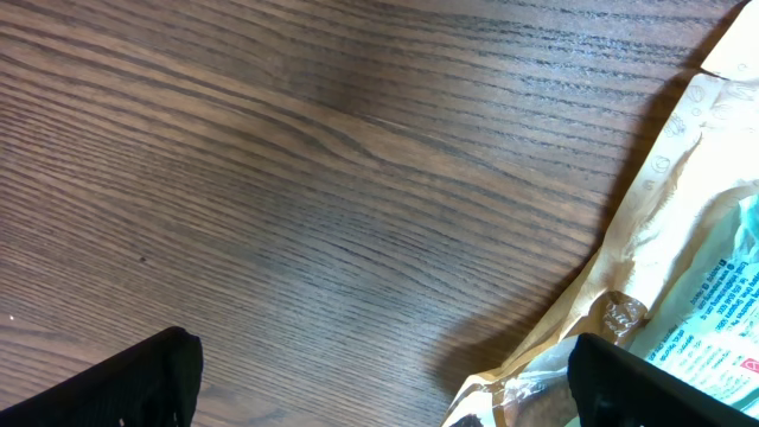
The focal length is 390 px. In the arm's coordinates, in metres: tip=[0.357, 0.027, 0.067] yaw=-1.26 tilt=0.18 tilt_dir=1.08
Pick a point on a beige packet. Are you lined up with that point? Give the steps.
Beige packet: pixel (700, 171)
Where the gripper would land: (401, 238)
Gap right in the image ≈ 0.101 m
Gap up in the image ≈ 0.036 m
Image right, in the arm's axes = (cos(yaw), sin(yaw)) = (cos(-1.26), sin(-1.26)) = (0.306, -0.952)
Image up, in the arm's axes = (-sin(yaw), cos(yaw)) = (0.952, 0.306)
Move = gap right * image right + gap up * image up = 0.101 * (0.306, -0.952) + 0.036 * (0.952, 0.306) = (0.065, -0.085) m
New position = tip + move = (0.357, 0.027) + (0.065, -0.085) = (0.422, -0.058) m
Length of the move = sqrt(0.065^2 + (-0.085)^2) = 0.107 m
Lined up (within 0.02 m)? 0.107 >= 0.02, so no
